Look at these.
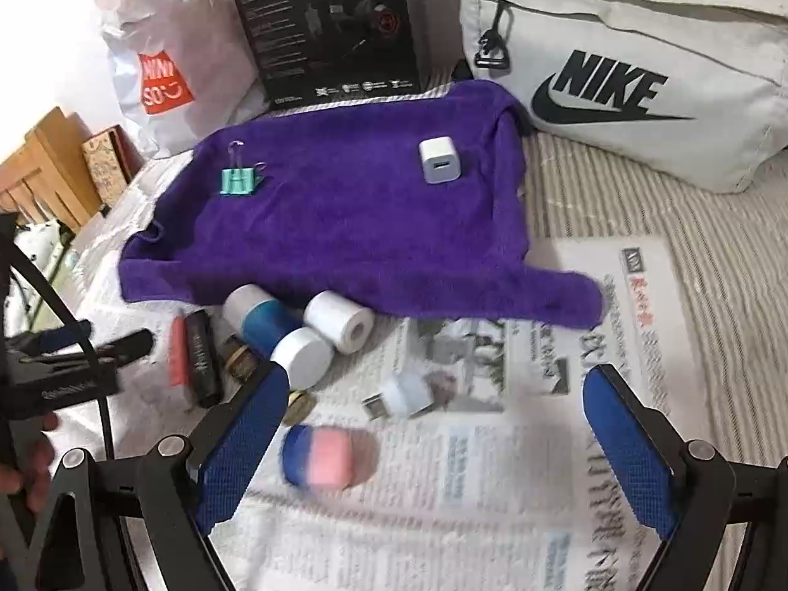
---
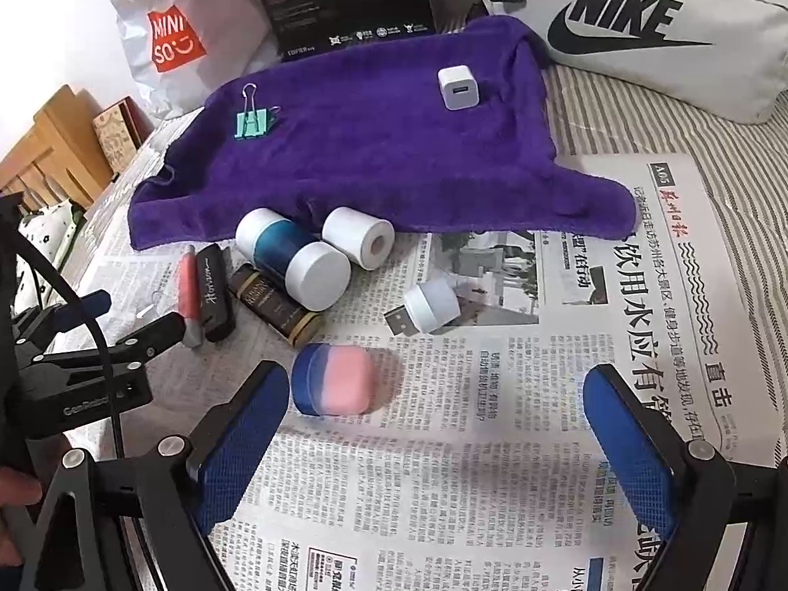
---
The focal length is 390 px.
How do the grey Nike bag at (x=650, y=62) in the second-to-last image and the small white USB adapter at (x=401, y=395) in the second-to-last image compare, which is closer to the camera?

small white USB adapter

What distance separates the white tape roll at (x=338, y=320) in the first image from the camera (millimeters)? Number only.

217

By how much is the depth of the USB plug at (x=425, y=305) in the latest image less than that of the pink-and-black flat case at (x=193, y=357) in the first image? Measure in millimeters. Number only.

50

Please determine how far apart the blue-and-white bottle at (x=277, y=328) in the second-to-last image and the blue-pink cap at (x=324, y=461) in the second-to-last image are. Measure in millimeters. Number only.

82

